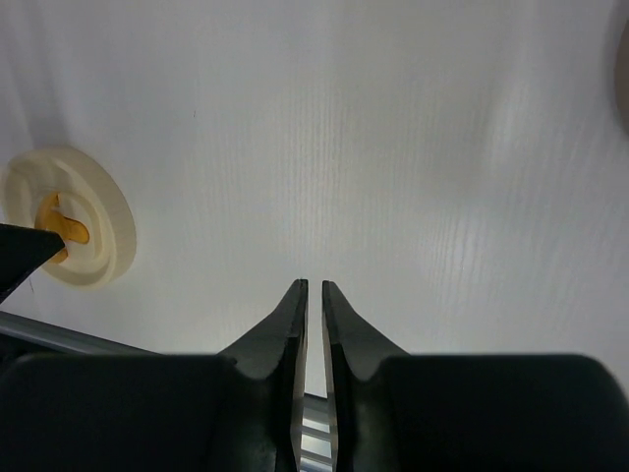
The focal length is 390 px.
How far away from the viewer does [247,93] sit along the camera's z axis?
0.750 feet

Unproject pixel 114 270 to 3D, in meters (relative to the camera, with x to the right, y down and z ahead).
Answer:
(-0.163, 0.024, 0.305)

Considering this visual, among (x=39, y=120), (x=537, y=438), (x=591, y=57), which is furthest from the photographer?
(x=39, y=120)

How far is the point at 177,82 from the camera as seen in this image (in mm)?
240

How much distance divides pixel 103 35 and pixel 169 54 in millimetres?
51

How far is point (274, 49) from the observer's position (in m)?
0.214

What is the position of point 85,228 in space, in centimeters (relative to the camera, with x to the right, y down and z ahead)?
(-17.9, -0.9, 29.3)

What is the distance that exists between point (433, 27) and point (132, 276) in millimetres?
285

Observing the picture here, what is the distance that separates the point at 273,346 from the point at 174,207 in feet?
0.726

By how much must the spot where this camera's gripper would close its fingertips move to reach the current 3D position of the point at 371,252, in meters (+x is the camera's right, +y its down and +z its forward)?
(0.035, -0.012, 0.092)

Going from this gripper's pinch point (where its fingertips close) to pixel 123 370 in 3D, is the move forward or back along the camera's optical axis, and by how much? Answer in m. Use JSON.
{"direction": "back", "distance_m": 0.115}

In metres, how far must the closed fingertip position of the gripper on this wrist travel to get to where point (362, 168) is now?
0.100

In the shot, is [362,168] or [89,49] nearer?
[362,168]

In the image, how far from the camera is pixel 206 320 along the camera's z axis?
0.312 m

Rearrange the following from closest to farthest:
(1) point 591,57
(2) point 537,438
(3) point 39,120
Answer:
(2) point 537,438
(1) point 591,57
(3) point 39,120

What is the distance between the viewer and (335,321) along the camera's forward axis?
0.101 metres

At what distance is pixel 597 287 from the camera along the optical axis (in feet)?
0.676

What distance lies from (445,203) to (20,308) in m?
0.431

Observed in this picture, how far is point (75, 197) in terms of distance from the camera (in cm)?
28.7

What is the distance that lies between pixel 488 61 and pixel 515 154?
1.88 inches

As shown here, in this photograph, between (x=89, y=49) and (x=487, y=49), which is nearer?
(x=487, y=49)

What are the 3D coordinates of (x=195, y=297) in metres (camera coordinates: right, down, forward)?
(-0.098, 0.046, 0.306)

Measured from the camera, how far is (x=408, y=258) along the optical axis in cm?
23.5

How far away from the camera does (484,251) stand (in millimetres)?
218

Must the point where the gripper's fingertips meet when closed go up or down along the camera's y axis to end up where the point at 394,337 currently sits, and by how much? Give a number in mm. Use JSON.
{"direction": "down", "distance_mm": 46}

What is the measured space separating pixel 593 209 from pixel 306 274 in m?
0.168
